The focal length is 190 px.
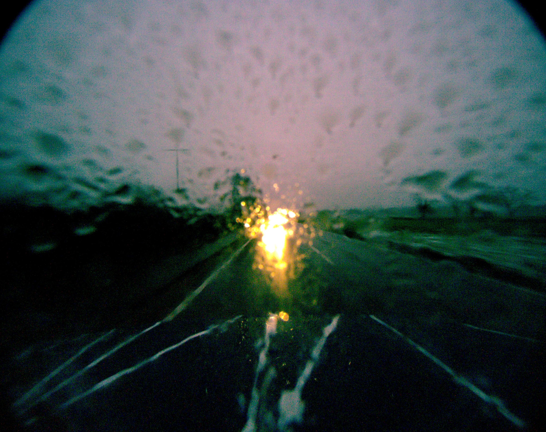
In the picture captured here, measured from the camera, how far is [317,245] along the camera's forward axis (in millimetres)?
10963

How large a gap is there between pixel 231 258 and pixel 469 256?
14093 millimetres

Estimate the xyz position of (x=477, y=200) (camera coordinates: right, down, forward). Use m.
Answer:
(74.00, -6.59, 69.75)

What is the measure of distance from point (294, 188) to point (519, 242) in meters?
26.3

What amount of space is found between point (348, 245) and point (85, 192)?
3882 centimetres

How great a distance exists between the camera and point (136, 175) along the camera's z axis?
3814 centimetres

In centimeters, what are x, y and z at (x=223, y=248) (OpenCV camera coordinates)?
(-297, 177, 1132)

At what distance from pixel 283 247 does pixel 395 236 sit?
18.6 meters

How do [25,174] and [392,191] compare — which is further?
[25,174]

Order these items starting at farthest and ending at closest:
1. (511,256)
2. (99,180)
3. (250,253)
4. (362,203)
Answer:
(99,180), (511,256), (250,253), (362,203)

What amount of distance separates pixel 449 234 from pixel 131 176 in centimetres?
5225

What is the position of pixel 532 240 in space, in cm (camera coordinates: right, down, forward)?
(2439, 213, 1811)

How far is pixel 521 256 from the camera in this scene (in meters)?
12.0

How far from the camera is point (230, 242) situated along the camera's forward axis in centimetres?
1394

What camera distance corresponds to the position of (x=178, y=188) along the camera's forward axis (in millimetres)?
39095

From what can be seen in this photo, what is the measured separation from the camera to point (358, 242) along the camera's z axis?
477 inches

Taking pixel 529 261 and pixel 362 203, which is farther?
pixel 529 261

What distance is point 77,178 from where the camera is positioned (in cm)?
2689

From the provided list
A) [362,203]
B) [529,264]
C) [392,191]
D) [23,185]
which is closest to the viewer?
[392,191]

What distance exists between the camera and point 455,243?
57.3 ft

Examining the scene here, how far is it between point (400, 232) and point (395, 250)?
1859 cm

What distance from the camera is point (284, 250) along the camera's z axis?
30.5 ft

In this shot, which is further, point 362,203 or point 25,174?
point 25,174
